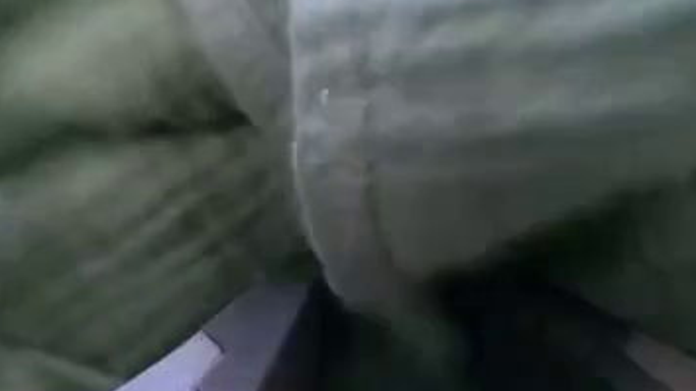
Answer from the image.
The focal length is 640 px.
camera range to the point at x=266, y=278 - 9.6 cm
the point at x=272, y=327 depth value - 7.6 cm
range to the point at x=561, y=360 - 7.3 cm
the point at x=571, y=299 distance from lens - 8.5 cm
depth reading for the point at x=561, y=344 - 7.3 cm
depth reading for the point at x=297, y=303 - 8.4 cm
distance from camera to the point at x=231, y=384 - 6.3 cm
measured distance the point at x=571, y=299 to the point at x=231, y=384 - 4.6 cm
